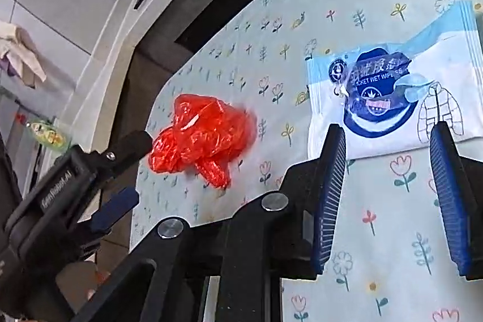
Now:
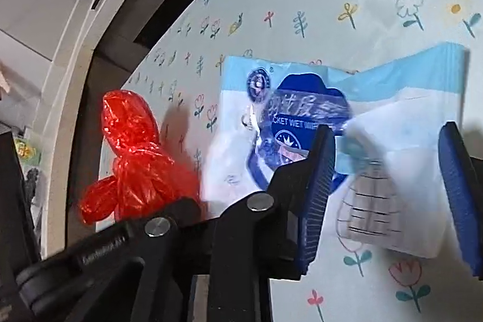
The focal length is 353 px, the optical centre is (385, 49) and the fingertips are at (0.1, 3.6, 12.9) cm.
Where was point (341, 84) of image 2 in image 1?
[399, 49]
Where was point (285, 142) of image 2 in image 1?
[369, 96]
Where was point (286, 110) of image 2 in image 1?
[366, 72]
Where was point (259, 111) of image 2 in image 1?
[344, 87]
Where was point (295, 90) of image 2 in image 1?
[368, 60]
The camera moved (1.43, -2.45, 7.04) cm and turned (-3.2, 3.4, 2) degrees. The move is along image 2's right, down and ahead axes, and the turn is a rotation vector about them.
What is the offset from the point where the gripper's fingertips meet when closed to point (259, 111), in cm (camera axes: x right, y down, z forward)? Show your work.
Match in image 1: (344, 87)
Lens distortion: too large to triangulate
Depth by eye ≈ 16.7 cm
Right of the camera ≈ -6.3 cm
Down from the camera ≈ 3.1 cm
From the fingertips = (right, down, depth) − fingertips = (-6.3, 3.1, 16.7) − (0.1, 3.6, 12.9) = (-6.4, -0.5, 3.8) cm
Would closing now pinch that exact spot? no
